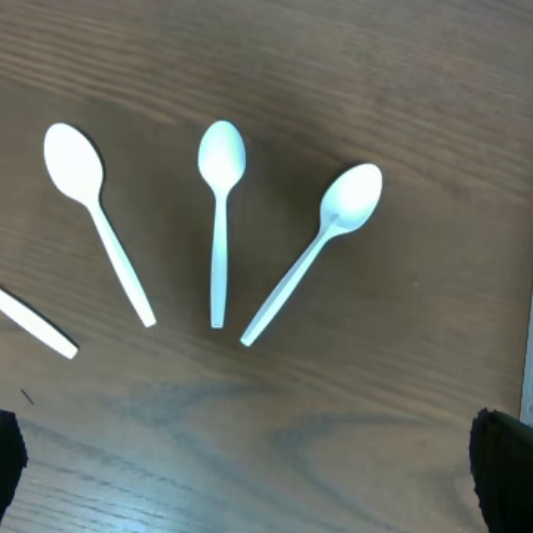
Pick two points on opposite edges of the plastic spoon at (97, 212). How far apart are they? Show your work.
Real span ≈ 16.9 cm
Endpoints: (54, 125), (153, 323)
Span in the image = sqrt((153 - 54)^2 + (323 - 125)^2) = 221 px
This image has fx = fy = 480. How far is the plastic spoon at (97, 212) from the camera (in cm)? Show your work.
Depth = focal length * real span / span in the image = 480 * 16.9 / 221 = 36.7 cm
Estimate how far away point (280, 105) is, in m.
0.40
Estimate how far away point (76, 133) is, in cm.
36.4
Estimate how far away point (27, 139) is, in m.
0.38
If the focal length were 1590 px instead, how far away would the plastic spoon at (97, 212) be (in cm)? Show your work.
Depth = focal length * real span / span in the image = 1590 * 16.9 / 221 = 121.6 cm
